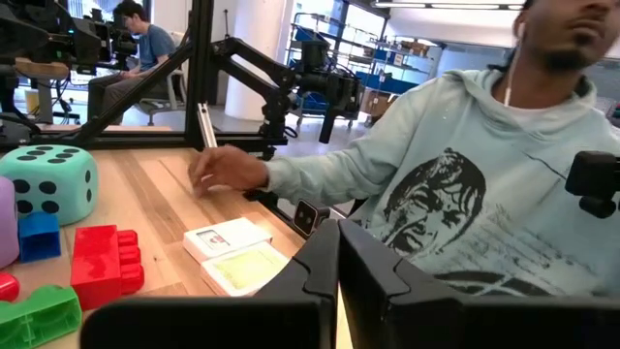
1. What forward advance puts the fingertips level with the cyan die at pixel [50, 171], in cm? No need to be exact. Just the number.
23
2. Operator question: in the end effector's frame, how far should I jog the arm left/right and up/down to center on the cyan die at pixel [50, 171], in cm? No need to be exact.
left by 30 and down by 6
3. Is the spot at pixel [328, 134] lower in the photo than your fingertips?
no
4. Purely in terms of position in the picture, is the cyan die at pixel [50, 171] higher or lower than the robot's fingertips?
higher
